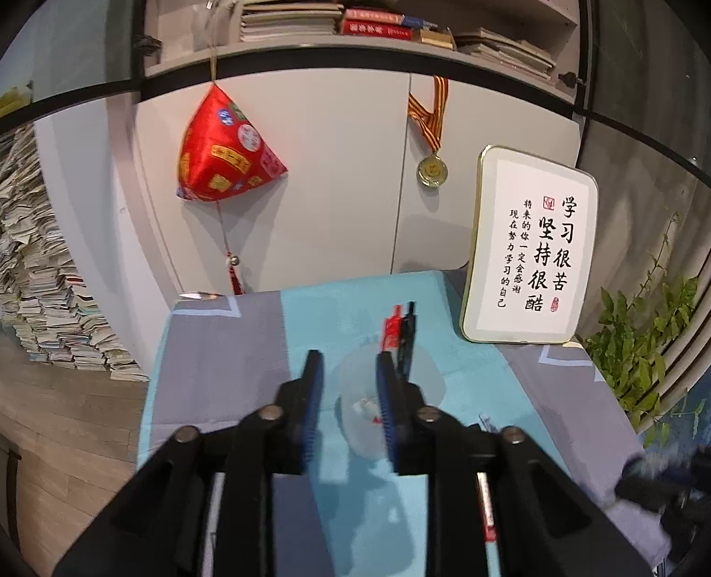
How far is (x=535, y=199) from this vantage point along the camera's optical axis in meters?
0.279

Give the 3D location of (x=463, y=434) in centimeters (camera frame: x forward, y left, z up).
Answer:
(6.9, -3.1, -4.2)

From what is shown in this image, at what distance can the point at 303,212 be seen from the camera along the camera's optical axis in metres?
0.548

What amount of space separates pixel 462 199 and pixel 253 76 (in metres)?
0.508

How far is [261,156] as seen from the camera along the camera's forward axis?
0.394 meters

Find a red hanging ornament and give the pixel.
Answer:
(225, 154)

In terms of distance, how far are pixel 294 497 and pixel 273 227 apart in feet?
1.611

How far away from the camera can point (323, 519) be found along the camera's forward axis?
0.177 metres

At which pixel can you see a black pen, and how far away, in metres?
(407,331), 0.199 metres

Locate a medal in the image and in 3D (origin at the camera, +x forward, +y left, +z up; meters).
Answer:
[432, 170], at (0.523, -0.156, 0.239)

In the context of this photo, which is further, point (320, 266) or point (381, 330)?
point (320, 266)

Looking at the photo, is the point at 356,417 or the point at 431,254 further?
the point at 431,254

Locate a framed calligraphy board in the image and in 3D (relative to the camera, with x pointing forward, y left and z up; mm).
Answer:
(530, 250), at (296, -215, 46)

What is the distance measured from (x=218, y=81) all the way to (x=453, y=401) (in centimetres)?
58.9

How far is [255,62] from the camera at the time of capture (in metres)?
0.350

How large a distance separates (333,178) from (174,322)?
14.96 inches

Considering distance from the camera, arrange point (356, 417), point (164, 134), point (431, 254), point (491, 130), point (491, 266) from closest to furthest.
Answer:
point (356, 417)
point (491, 266)
point (164, 134)
point (491, 130)
point (431, 254)

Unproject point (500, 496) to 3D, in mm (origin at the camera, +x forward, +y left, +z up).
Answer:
(52, -39, -55)

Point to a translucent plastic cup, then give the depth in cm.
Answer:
(359, 429), 18.8 cm

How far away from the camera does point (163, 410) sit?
0.774 feet

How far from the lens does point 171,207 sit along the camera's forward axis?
0.469 meters

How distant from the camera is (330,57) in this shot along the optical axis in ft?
1.223
